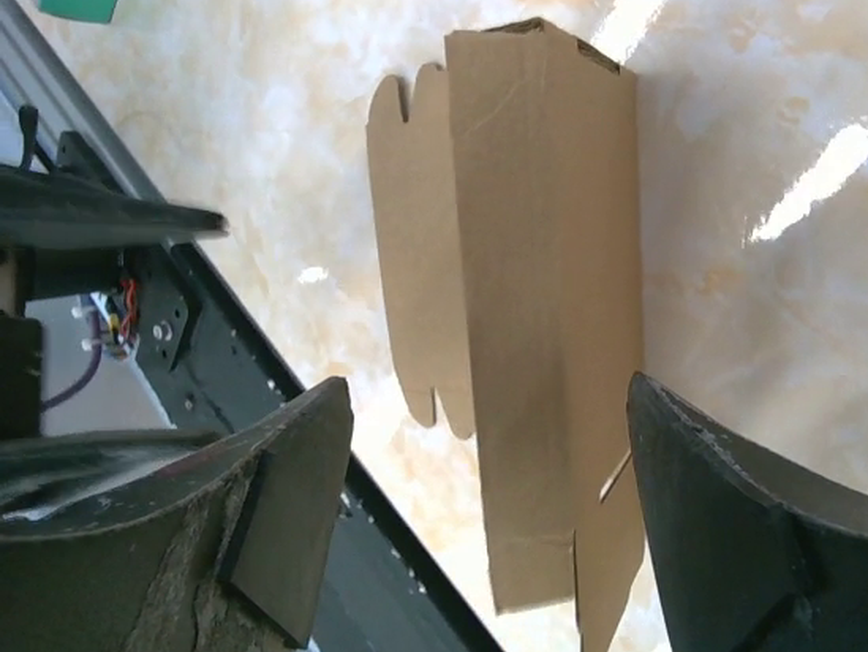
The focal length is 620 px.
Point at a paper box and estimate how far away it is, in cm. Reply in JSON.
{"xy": [503, 173], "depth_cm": 14.6}
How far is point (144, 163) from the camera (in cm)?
42.0
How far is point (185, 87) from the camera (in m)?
0.375
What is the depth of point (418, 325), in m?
0.296
